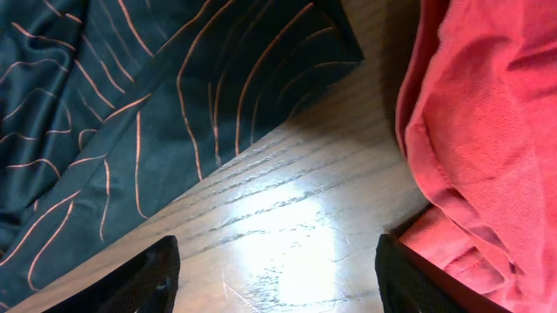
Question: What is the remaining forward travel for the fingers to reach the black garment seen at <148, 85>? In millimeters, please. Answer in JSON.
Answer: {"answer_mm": 59}

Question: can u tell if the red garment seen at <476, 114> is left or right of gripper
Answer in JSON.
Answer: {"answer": "right"}

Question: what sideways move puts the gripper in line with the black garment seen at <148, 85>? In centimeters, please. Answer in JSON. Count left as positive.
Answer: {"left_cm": 5.9}

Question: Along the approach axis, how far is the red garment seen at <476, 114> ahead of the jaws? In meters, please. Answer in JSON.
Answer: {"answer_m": 0.042}

